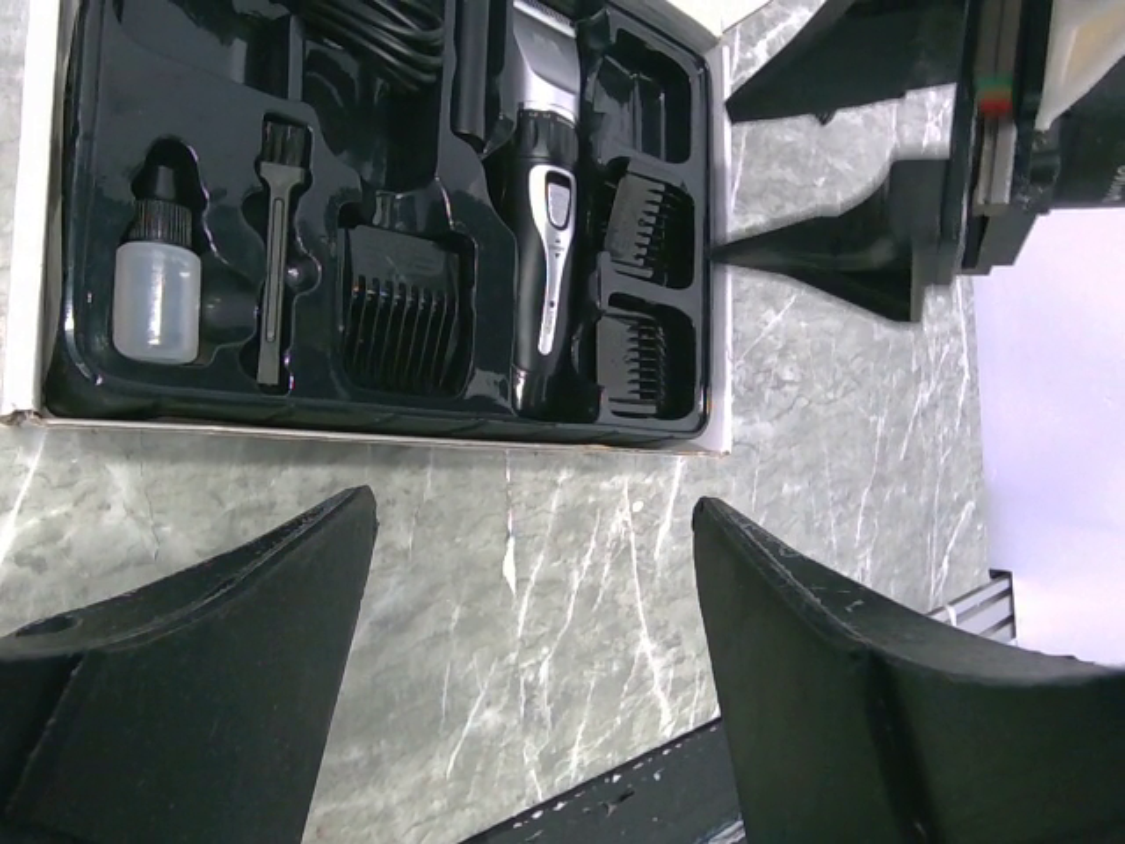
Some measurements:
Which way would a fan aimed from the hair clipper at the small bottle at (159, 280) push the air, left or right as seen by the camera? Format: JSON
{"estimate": "left"}
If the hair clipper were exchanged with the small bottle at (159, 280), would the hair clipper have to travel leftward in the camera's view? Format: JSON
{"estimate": "yes"}
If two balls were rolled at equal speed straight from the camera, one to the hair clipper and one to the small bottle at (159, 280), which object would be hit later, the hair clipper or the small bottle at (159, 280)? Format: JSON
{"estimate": "the hair clipper"}
